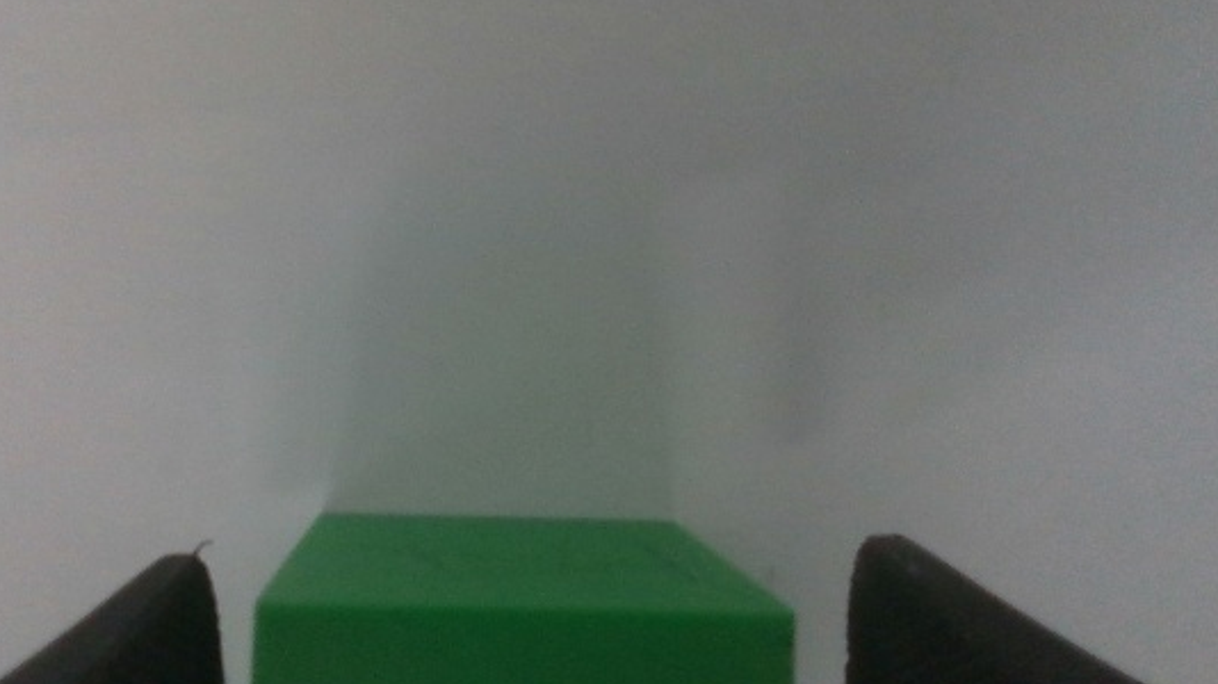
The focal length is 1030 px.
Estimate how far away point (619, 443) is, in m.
0.16
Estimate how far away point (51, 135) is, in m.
0.15
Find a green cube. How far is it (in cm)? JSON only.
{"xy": [480, 644], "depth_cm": 10.5}
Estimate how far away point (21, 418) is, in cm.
15.2
